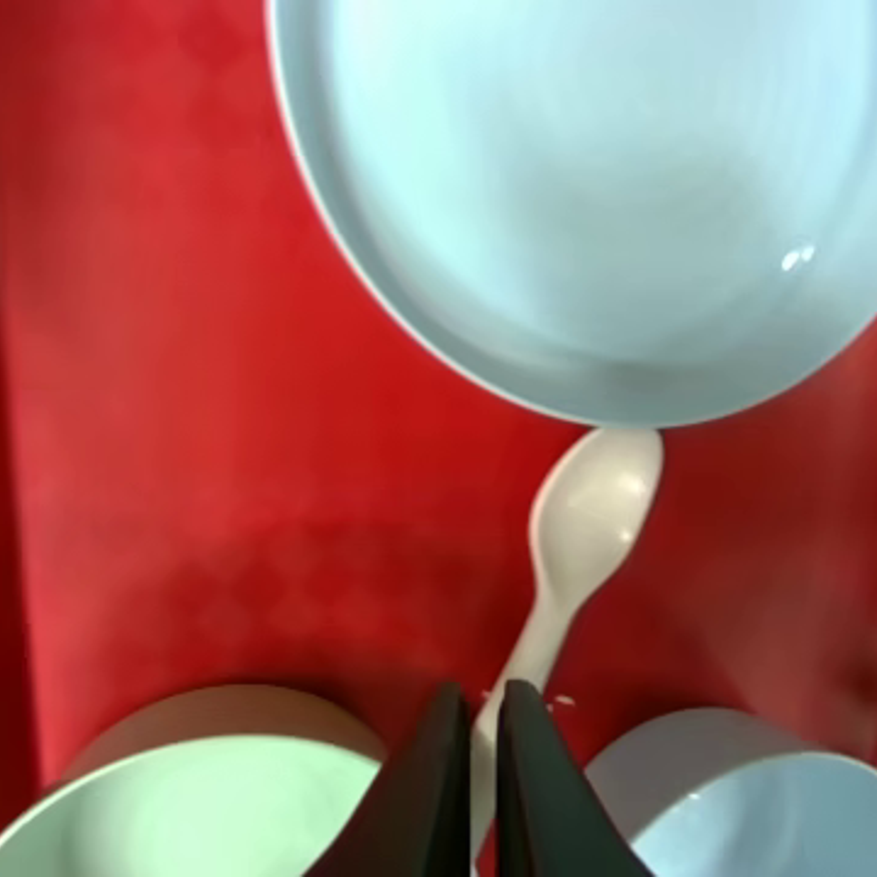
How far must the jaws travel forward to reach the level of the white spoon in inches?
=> 4.7
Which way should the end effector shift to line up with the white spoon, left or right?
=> right
